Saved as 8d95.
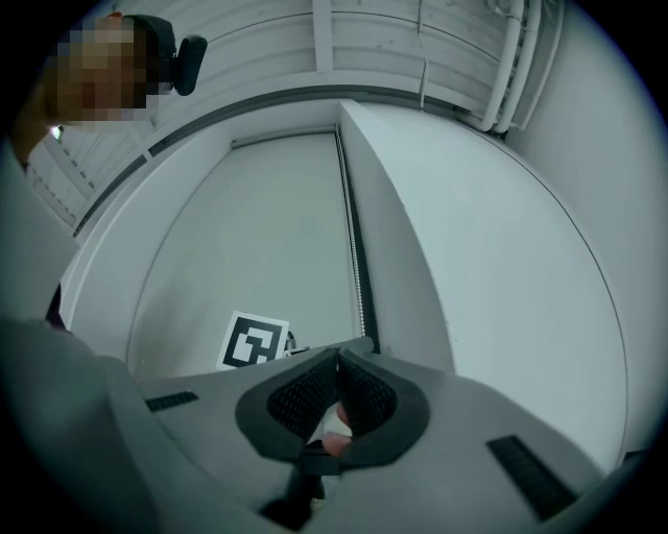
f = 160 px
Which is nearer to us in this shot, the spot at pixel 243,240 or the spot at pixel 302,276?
spot at pixel 302,276
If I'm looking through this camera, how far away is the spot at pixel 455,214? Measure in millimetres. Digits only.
152
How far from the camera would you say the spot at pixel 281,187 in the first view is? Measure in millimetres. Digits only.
545
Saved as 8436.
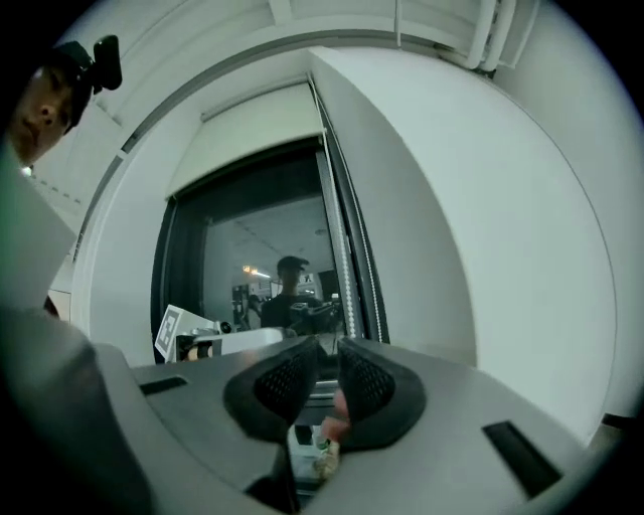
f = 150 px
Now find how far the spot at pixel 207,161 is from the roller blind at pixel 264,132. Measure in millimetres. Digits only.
266
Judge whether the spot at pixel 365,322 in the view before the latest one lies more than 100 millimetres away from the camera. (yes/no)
yes
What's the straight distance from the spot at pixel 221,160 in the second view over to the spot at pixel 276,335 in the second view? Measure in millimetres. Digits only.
653
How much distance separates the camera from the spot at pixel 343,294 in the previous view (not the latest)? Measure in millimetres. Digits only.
341
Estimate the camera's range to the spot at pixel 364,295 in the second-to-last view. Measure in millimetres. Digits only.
346
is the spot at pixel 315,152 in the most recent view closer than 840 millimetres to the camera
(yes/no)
yes
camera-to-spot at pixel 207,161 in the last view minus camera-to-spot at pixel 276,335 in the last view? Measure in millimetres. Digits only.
352
